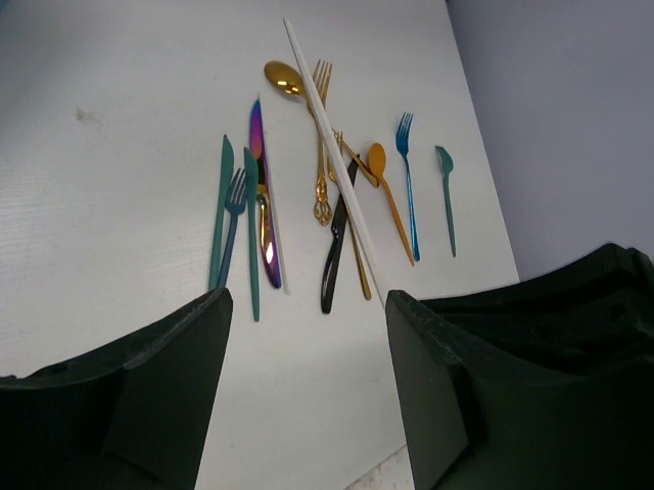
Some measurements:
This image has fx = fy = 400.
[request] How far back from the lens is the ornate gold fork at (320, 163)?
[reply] 0.491m
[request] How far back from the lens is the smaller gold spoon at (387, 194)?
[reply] 0.548m
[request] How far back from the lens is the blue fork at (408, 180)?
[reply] 0.578m
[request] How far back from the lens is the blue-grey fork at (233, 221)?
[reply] 0.413m
